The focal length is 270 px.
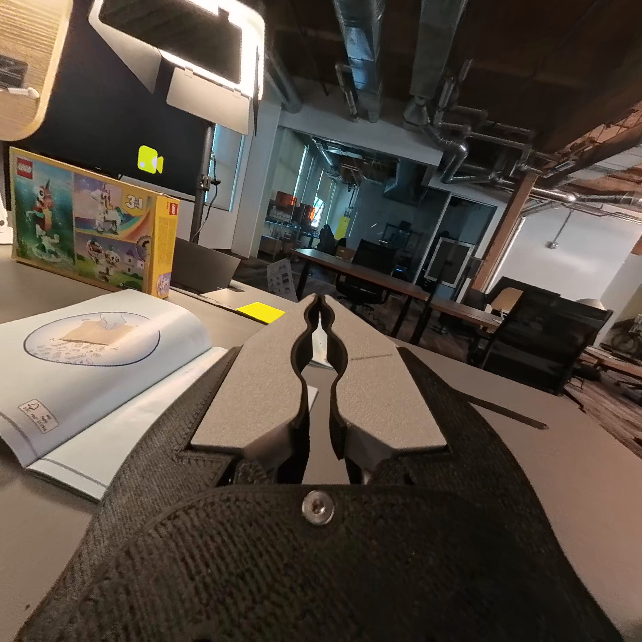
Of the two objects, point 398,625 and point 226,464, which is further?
point 226,464

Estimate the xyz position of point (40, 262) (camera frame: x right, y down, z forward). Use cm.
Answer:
(-37.9, -7.9, 36.4)

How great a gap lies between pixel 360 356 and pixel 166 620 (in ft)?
0.23

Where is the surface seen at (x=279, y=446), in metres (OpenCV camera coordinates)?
(-0.011, 0.032, 0.069)

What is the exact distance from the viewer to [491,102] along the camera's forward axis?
3.62 m

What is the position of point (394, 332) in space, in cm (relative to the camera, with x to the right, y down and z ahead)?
(70.9, 11.1, 259.0)

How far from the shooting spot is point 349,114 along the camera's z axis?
447.3cm

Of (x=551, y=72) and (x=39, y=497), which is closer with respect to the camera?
(x=39, y=497)

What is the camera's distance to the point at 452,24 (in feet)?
7.45

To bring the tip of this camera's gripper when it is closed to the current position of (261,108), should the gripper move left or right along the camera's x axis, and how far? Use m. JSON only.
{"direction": "left", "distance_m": 1.003}

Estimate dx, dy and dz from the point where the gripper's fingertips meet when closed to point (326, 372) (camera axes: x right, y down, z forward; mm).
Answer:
(7, 78, 184)

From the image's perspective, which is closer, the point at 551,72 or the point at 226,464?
the point at 226,464

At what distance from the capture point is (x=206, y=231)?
15.114ft

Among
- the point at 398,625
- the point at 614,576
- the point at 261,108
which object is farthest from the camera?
the point at 261,108

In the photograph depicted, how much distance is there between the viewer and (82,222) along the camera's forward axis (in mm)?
342

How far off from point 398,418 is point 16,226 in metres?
0.53

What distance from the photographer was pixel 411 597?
40mm

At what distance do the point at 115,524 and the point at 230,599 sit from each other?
0.093 feet

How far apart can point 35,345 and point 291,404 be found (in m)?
0.23

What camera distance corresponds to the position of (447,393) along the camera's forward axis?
78 millimetres

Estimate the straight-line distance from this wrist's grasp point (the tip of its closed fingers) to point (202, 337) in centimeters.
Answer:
18.9

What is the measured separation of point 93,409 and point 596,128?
5.31 m

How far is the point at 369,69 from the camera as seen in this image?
3.08m

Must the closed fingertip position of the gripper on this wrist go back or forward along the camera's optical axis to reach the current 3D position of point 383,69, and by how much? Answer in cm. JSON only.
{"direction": "forward", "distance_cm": 318.6}

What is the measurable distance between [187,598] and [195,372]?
0.758 ft

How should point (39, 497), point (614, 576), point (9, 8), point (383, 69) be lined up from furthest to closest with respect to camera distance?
point (383, 69) > point (9, 8) > point (614, 576) > point (39, 497)

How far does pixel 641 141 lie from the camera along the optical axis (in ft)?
8.62
